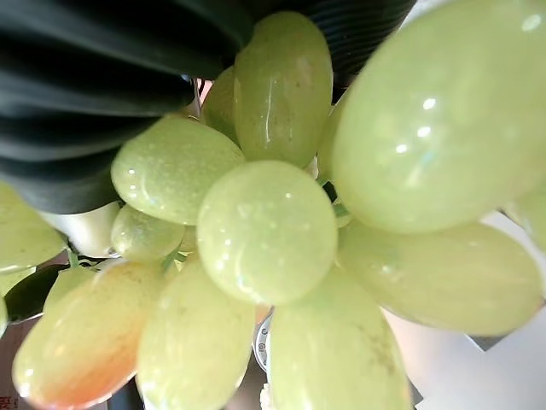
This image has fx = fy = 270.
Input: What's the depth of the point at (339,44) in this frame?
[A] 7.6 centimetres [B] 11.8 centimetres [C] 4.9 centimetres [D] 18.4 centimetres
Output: A
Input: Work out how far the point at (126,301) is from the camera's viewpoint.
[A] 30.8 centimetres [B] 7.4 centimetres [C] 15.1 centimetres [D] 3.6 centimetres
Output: B
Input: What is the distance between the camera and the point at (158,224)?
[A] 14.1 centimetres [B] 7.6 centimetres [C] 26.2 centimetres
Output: B
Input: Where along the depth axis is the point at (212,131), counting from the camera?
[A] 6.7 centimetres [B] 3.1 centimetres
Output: A
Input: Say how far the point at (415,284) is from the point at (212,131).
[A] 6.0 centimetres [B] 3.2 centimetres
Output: A
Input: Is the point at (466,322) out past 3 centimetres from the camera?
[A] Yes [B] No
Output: A
